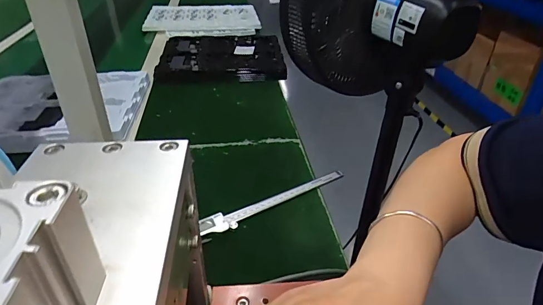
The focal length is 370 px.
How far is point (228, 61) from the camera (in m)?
0.998
